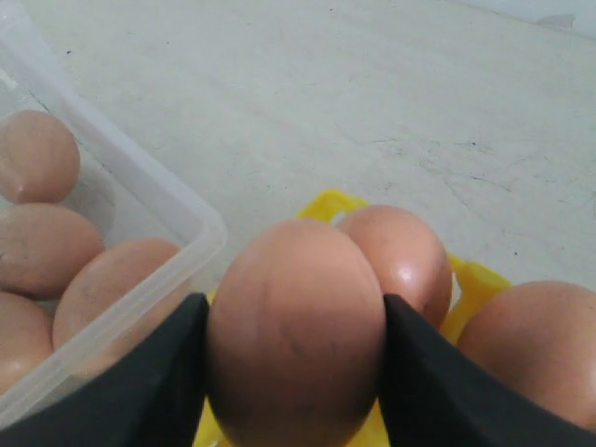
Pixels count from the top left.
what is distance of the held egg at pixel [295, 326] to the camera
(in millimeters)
The depth is 88 millimeters.
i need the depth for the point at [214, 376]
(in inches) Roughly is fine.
About 4 inches.
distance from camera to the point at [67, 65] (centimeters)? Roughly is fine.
Roughly 37 centimeters from the viewpoint.
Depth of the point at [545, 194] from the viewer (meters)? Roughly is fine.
I'd say 0.22 meters.
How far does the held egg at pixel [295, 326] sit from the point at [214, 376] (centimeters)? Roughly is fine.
About 2 centimeters, straight-line.
